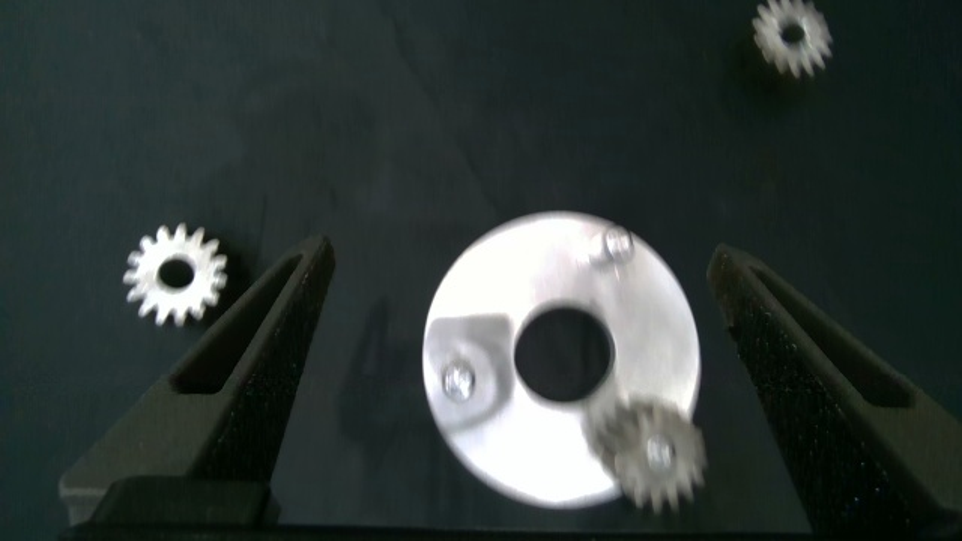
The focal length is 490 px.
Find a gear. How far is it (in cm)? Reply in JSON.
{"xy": [175, 301], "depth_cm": 20.7}
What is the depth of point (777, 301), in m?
0.101
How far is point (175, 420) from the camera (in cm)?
7.0
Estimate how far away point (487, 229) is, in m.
0.247
